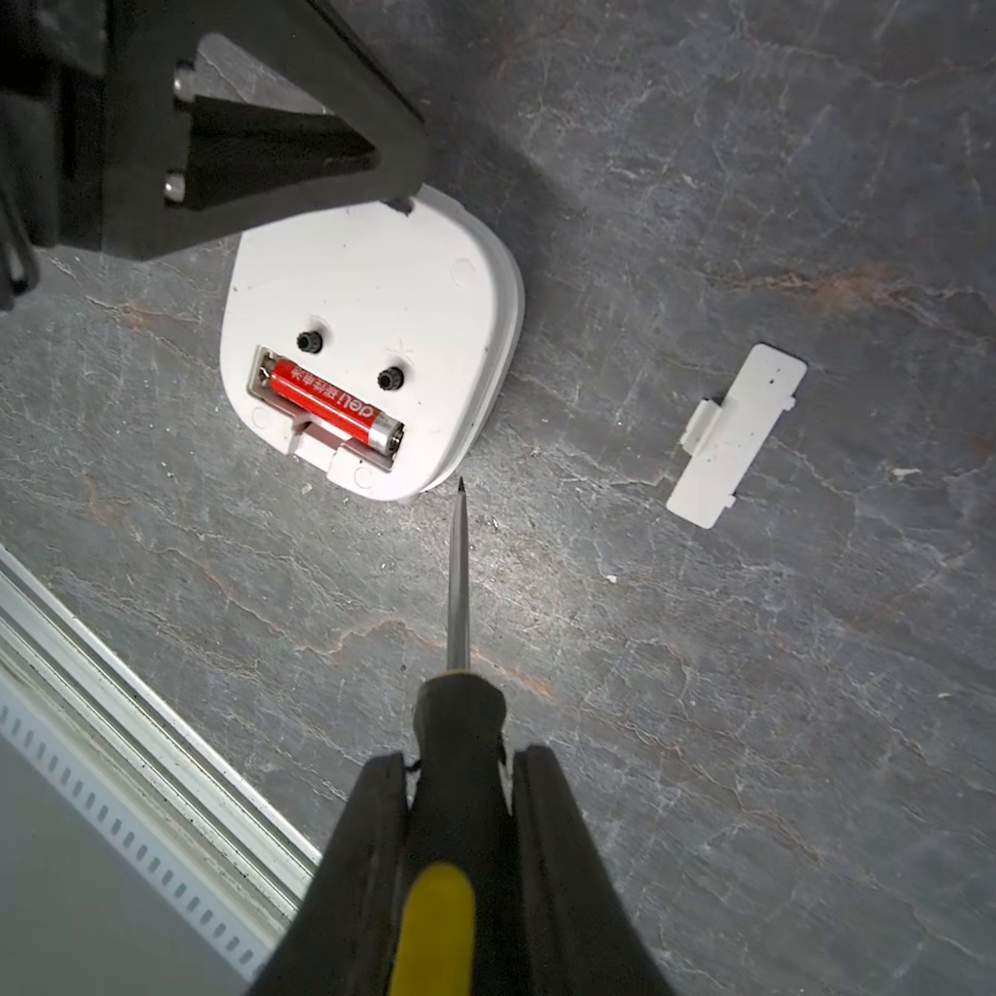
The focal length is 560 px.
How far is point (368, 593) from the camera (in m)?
0.247
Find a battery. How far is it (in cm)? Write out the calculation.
Position in the image: (311, 392)
Edges: (270, 369), (399, 442)
Size in the image = √((399 − 270)² + (442 − 369)²) = 148 px
Real size ≈ 5.1 cm
Distance from the camera = focal length × real size ÷ size in the image = 560 × 5.1 ÷ 148 = 19.3 cm
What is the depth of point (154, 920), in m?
0.367
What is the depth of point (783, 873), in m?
0.224
